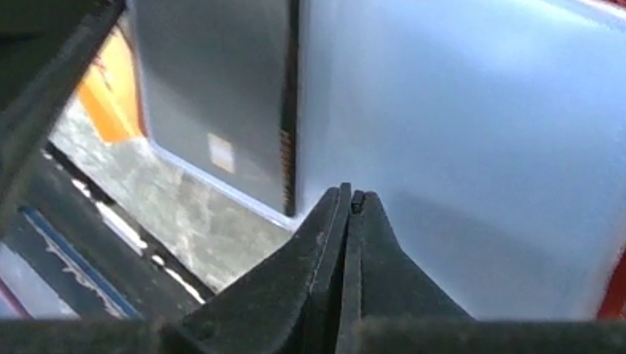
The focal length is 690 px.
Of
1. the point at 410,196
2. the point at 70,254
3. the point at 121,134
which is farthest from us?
the point at 70,254

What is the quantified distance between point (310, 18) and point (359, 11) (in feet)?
0.045

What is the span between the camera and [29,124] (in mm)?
157

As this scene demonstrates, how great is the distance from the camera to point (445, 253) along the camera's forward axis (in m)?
0.152

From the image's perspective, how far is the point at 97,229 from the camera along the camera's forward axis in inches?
12.71

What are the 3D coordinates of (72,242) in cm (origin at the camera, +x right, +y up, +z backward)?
(-11.7, -3.1, -35.4)

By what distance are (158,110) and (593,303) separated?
0.415ft

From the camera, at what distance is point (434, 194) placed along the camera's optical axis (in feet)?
0.477

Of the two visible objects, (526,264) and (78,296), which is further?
(78,296)

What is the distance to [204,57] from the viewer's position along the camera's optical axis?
173 millimetres

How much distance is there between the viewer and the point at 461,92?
128 mm

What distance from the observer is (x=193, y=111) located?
0.619 ft

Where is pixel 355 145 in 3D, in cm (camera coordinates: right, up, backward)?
(1.0, 0.7, -15.5)

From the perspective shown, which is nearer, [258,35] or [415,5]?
[415,5]

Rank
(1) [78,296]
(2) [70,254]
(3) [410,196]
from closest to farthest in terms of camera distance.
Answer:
(3) [410,196], (2) [70,254], (1) [78,296]

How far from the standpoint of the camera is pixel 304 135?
6.54 inches

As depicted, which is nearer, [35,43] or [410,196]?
[410,196]

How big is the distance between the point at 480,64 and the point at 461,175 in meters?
0.026

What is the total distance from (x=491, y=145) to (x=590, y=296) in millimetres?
35

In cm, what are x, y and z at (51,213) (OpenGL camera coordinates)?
(-12.6, -1.7, -35.2)

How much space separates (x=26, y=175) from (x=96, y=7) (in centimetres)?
4.7

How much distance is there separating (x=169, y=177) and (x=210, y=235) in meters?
0.025

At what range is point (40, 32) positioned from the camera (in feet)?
0.568
